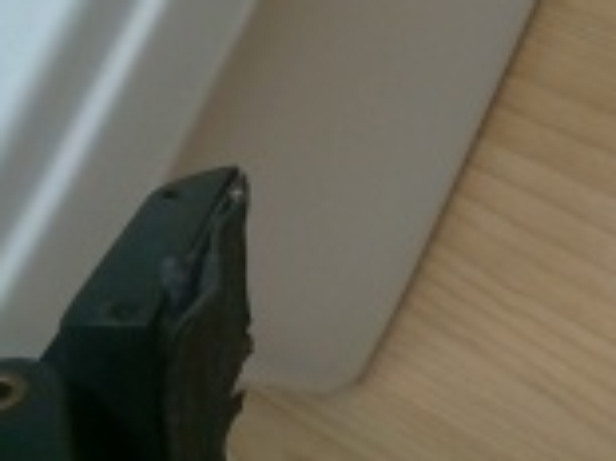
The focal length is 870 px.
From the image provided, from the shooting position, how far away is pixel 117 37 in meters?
0.154

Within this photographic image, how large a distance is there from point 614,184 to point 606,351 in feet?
0.149

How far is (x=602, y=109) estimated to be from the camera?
236 mm

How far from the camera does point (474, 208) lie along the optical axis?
25.1 centimetres

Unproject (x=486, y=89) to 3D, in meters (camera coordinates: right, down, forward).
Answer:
(0.053, -0.041, 0.248)

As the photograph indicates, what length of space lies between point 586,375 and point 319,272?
0.073m

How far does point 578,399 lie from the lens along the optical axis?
0.218 m

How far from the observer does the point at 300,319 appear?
22.3cm

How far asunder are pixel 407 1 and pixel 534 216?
73mm

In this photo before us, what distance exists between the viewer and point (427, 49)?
21.9 centimetres

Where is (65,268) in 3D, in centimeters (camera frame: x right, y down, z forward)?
(-4.3, 0.7, 16.0)

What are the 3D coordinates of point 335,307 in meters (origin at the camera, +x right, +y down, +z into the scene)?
(0.008, 0.020, 0.231)

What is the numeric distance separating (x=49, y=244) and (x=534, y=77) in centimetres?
15.5

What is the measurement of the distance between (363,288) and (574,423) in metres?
0.065

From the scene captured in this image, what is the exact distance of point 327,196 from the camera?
0.691 ft

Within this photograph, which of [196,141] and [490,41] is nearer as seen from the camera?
[196,141]

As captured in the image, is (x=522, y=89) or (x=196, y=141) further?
(x=522, y=89)

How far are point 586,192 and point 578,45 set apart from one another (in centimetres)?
4.6

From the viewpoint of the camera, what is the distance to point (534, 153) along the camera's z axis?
0.245m

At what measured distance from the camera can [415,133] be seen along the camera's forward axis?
8.99 inches
